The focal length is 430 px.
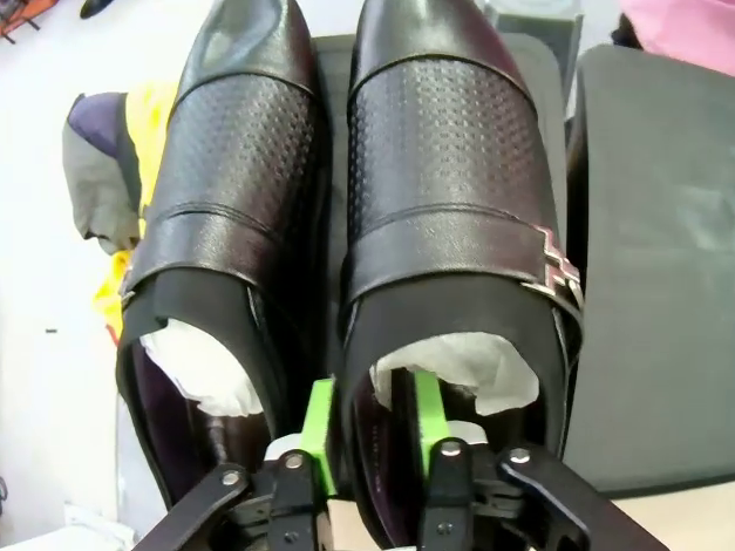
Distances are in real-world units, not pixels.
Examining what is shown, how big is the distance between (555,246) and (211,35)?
7.13 inches

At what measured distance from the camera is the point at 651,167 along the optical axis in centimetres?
18.3

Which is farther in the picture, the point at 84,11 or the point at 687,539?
the point at 84,11

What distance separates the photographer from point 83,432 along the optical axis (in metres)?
1.29

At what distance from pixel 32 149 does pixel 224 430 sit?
7.565 feet

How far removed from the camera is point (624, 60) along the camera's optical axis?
180 millimetres

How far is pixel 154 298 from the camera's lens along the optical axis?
12.6 centimetres

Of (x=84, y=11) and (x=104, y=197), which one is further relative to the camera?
(x=84, y=11)

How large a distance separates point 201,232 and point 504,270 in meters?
0.09

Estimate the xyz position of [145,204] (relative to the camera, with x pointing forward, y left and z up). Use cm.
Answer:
(58.9, 34.1, 11.0)

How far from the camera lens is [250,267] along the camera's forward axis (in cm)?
13.2

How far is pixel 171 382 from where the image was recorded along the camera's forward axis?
0.556 feet

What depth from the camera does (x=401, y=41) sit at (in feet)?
0.51

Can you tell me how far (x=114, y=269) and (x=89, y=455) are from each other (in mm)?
1026

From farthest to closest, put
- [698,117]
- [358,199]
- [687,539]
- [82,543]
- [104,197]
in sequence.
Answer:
1. [82,543]
2. [104,197]
3. [687,539]
4. [698,117]
5. [358,199]

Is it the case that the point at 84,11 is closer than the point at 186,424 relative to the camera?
No

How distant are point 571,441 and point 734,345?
11.6 centimetres

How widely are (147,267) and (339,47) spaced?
0.491 ft

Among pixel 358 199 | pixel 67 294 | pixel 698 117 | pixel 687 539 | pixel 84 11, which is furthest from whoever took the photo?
pixel 84 11

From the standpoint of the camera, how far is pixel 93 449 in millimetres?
1267

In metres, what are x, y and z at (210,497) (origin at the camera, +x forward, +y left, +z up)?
(0.088, 0.038, -0.053)

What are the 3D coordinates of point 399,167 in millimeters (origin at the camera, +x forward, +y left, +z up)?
(139, -10, 36)

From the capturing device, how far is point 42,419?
1.33 m
